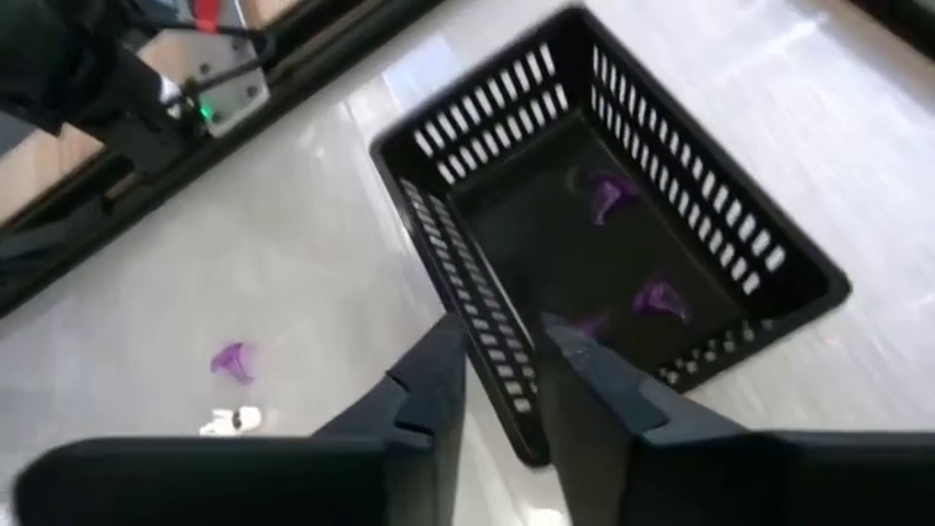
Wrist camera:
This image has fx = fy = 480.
gripper axis vs the black basket at (482, 316): inside 5 cm? Answer yes or no. Yes.
Ignoring left-right and up-down, how far ahead of the fingers along the gripper's axis is the black basket at (482, 316)? Reply in plain English. Looking down the gripper's axis, the fingertips are behind the black basket at (482, 316) by 8.0 cm.
